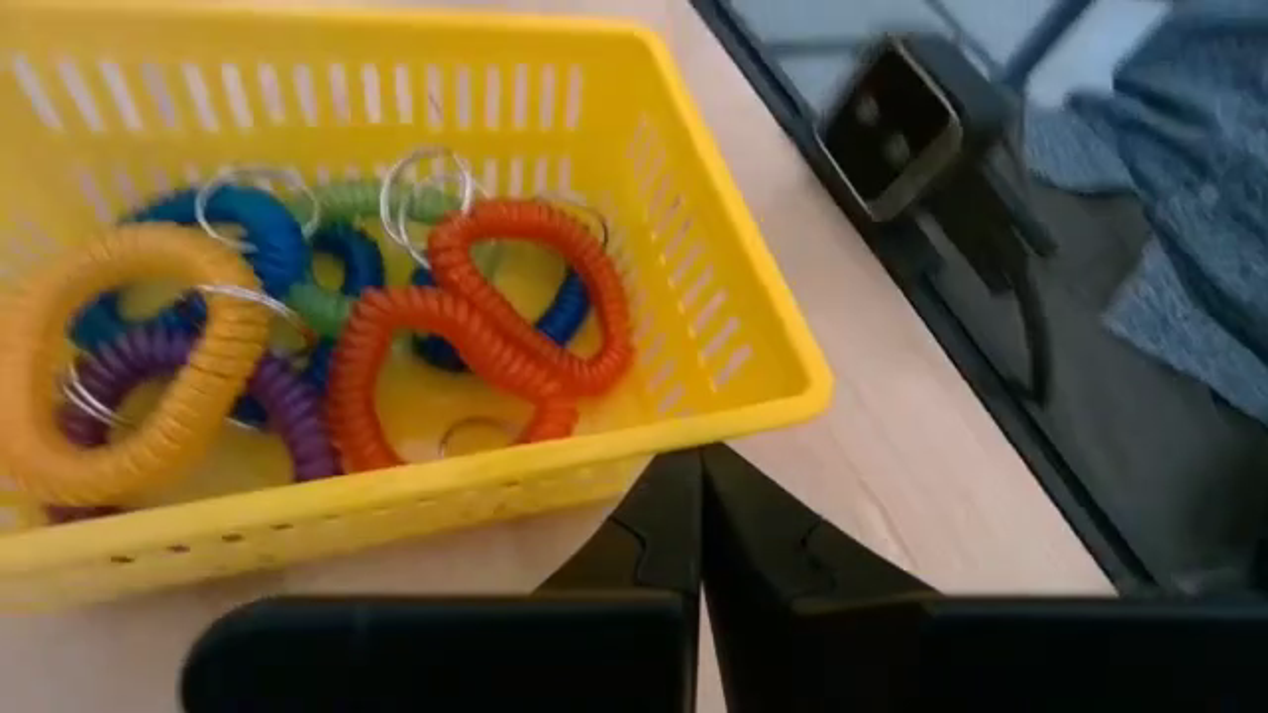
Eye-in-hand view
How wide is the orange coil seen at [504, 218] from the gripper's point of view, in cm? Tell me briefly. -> Best guess: 5.2 centimetres.
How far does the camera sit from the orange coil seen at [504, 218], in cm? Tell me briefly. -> Its depth is about 15.4 centimetres.
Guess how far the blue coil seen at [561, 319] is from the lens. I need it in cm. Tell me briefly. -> The depth is 16.5 centimetres.
